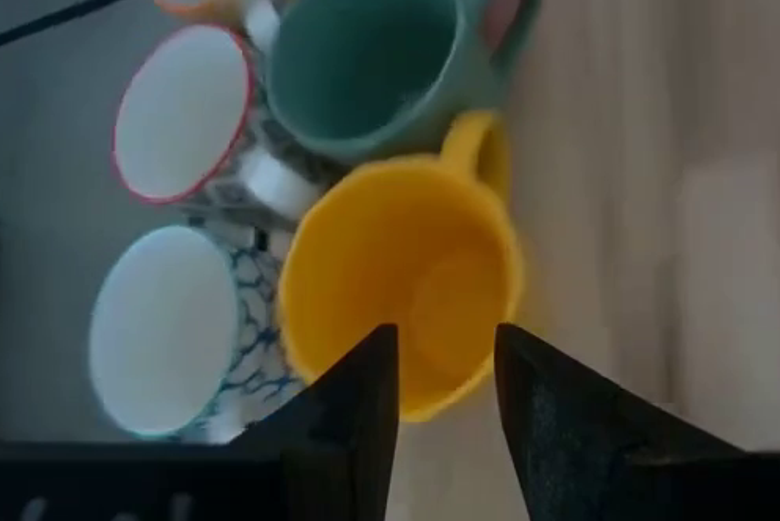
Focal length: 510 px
[request] Exercise: find the lateral displacement from the fingertips to the orange mug at (398, 296). Use millimetres.
[reply] Left: 16 mm
[request] How far must you still advance to be level with the orange mug at (398, 296) (millimetres)?
[reply] 131 mm
